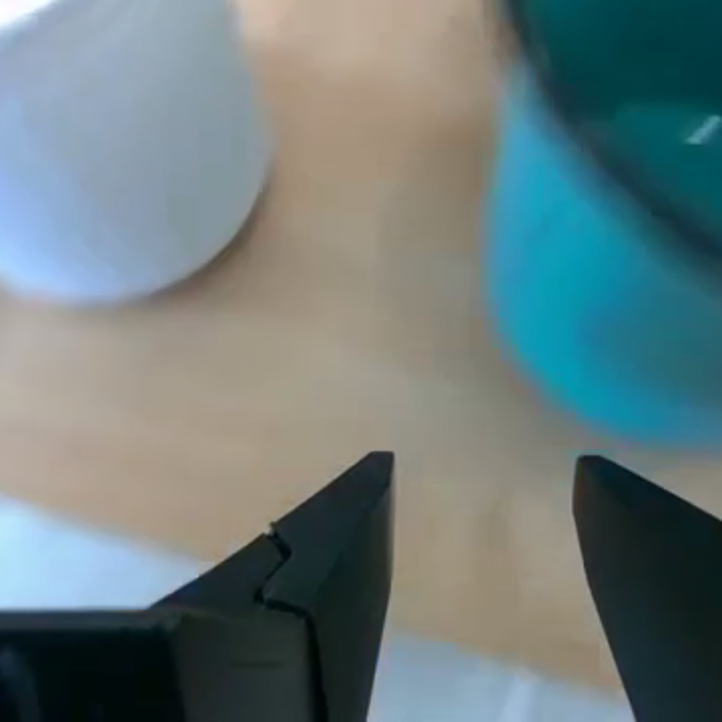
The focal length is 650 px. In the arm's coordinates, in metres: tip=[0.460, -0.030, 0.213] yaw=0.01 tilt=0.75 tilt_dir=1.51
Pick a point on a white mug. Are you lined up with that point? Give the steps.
White mug: pixel (45, 139)
Where the gripper would land if it went straight down: (456, 530)
Error right in the image ≈ -0.074 m
Error up in the image ≈ 0.050 m
Image right, in the arm's axes = (cos(yaw), sin(yaw)) = (cos(0.01), sin(0.01)) = (1.000, 0.010)
Image up, in the arm's axes = (-sin(yaw), cos(yaw)) = (-0.010, 1.000)
Move = error right × image right + error up × image up = -0.074 × (1.000, 0.010) + 0.050 × (-0.010, 1.000) = (-0.074, 0.049) m
Goal = tip + move = (0.460, -0.030) + (-0.074, 0.049) = (0.386, 0.019) m
Length of the move = √((-0.074)² + 0.049²) = 0.089 m
Lined up (within 0.02 m)? 0.089 ≥ 0.02, so no
